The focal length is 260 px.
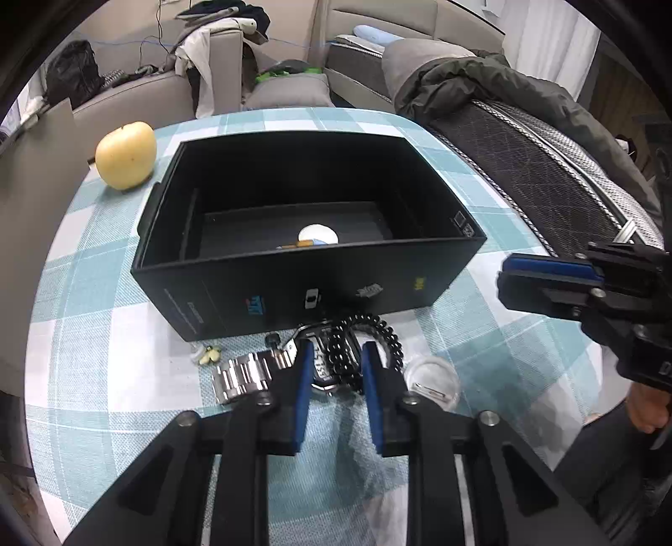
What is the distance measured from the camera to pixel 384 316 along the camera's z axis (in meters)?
0.17

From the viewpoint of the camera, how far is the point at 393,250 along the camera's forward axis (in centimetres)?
11.1

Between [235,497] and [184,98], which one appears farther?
[184,98]

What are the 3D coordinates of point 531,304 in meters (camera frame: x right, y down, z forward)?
(0.085, 0.008, 0.088)

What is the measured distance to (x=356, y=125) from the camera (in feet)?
1.17

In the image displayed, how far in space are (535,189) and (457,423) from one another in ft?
2.10

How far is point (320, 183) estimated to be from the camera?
0.20m

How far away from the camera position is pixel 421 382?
0.482ft

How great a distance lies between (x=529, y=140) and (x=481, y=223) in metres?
0.42

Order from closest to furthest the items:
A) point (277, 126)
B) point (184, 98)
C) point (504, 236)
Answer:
point (504, 236)
point (277, 126)
point (184, 98)

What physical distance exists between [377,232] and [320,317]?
100mm

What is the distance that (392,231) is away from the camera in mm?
214

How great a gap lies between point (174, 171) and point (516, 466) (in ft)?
0.67

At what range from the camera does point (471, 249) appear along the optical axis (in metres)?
0.13

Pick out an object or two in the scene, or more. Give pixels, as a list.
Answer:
- checked tablecloth [105,336]

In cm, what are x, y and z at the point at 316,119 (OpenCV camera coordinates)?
(-3.0, -26.7, 34.9)

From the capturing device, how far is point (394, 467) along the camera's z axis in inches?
4.59

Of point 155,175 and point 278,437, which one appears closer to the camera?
point 278,437
